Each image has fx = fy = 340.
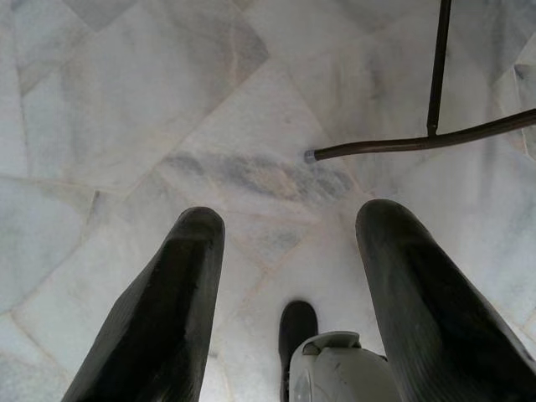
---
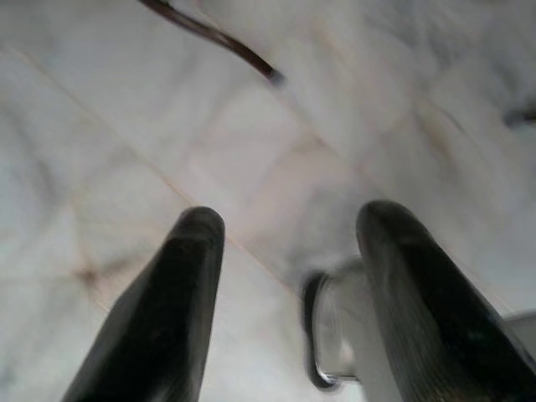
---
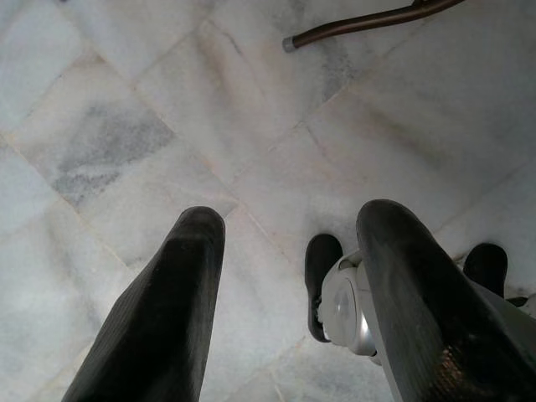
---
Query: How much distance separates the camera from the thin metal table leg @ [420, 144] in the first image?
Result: 53.8cm
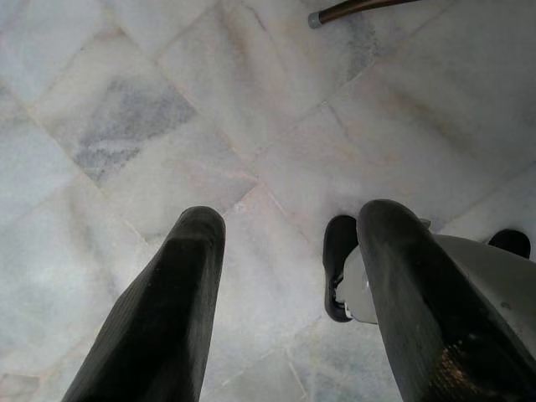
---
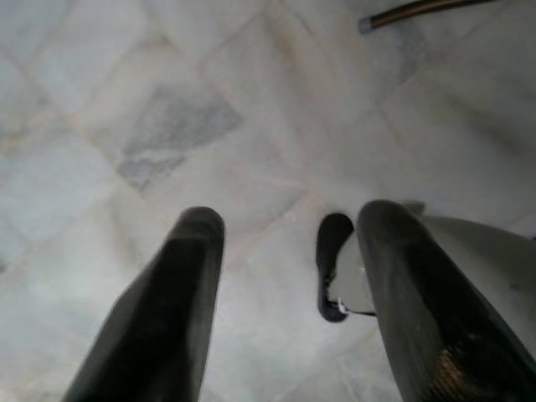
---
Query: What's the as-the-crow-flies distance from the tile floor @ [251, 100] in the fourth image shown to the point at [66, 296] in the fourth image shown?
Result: 53.2cm
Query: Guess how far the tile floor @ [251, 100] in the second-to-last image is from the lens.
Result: 63.5cm
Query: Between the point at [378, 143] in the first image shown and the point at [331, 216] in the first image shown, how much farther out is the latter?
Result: 9.9cm
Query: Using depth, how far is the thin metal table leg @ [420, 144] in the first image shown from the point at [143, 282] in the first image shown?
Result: 55.1cm
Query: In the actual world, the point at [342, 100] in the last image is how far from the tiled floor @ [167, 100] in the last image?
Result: 32.7cm
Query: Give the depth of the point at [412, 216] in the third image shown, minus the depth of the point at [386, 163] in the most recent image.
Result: -52.4cm
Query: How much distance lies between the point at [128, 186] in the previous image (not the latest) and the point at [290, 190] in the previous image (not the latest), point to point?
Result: 31.2cm
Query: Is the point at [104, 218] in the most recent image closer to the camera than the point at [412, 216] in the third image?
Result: no
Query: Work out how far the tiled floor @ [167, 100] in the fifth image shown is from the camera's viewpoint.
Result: 64.0cm
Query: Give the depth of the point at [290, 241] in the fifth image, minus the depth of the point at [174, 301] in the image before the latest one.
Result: 56.5cm
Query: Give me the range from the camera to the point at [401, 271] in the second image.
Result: 7.0cm
